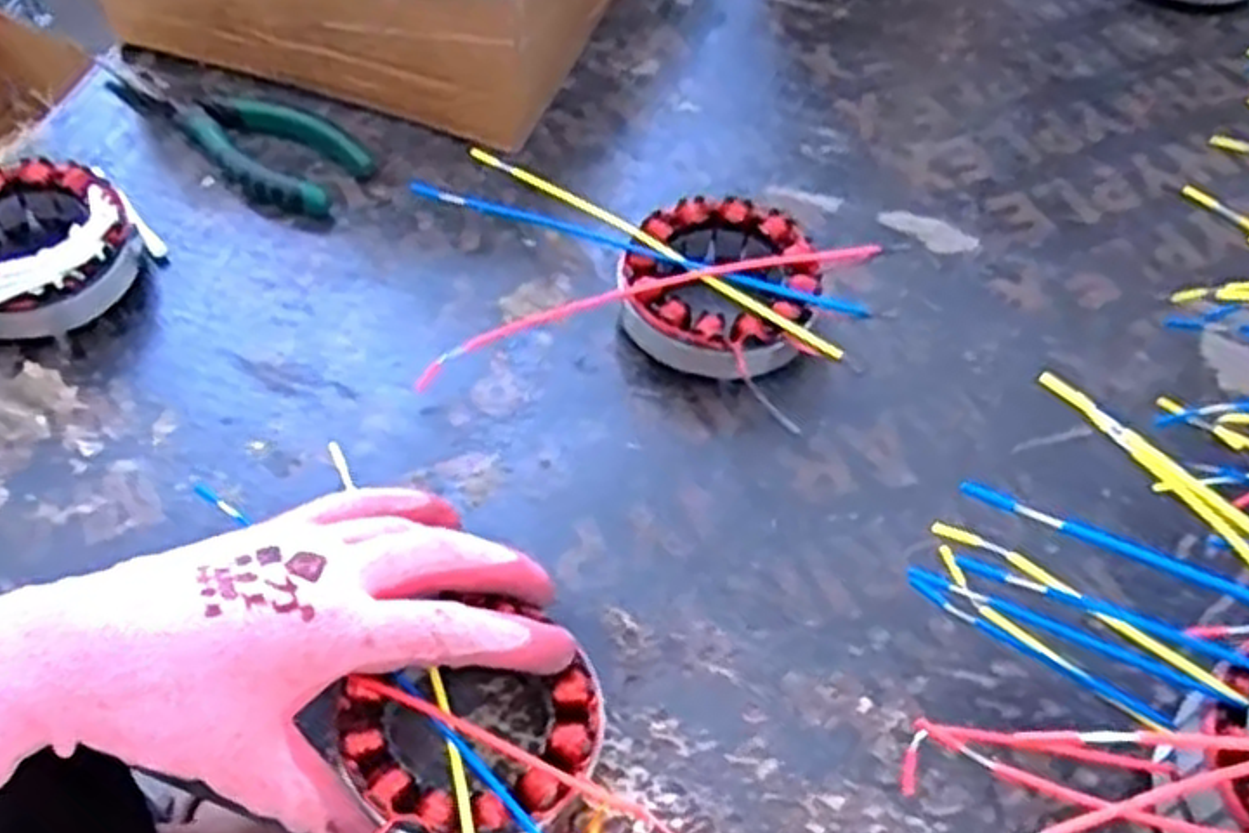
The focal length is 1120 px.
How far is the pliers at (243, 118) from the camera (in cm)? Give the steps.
Opposite edges: (109, 88), (376, 172)
Actual size parallel to the image plane ≈ 13.9 cm
Apparent size = √((376 − 109)² + (172 − 88)²) = 280 px
Distance = focal length × actual size / apparent size = 1120 × 13.9 / 280 = 55.6 cm
